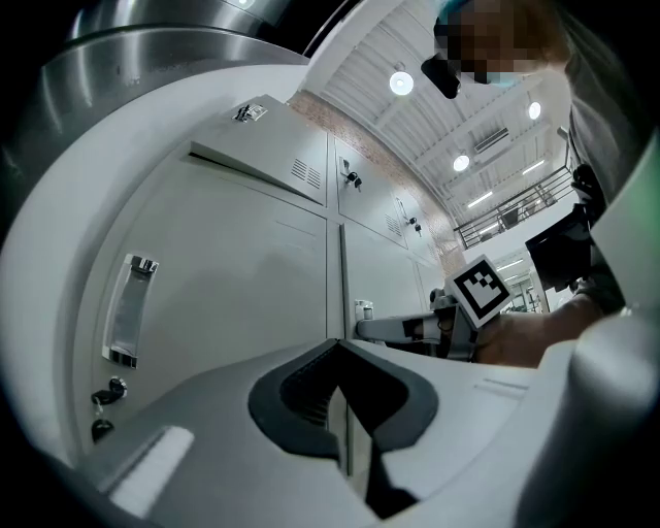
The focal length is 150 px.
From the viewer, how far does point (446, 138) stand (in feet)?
10.35

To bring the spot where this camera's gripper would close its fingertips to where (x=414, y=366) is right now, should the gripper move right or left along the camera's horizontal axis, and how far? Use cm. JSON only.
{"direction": "right", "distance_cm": 3.3}

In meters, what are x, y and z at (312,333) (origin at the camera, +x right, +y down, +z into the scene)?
(-0.023, 0.089, 0.183)

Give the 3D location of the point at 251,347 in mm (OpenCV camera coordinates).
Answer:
(-82, 87, 137)

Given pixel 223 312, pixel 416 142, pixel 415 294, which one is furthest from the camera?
pixel 416 142

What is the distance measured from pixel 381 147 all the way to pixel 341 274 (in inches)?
143.25

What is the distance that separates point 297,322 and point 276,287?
0.05 m

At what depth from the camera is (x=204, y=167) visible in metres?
0.18

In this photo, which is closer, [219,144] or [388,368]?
[388,368]

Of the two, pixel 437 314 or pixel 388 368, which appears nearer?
pixel 388 368

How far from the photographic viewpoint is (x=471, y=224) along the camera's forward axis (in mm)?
3973

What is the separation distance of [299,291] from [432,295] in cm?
18.9

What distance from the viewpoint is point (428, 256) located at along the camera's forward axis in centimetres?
55.4

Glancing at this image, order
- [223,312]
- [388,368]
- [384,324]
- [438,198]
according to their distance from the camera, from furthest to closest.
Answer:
[438,198], [384,324], [223,312], [388,368]

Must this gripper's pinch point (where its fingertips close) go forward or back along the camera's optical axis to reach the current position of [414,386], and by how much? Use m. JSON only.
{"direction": "back", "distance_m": 0.060}

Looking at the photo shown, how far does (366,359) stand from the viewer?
78 millimetres

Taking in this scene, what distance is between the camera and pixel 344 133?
1.91 metres

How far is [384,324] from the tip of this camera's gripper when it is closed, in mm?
96

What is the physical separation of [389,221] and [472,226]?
222.32 inches

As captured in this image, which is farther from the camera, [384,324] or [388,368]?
[384,324]

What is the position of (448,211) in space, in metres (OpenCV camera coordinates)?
(4.113, -1.783, 4.610)

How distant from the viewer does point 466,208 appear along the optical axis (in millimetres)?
4467

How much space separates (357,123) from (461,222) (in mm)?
4944

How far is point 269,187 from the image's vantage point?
0.781 feet

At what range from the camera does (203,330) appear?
4.61 inches

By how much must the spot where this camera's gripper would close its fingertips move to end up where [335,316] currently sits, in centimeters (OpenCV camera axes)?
(-0.2, 2.3, 10.3)

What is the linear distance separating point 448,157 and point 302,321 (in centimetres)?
591.7
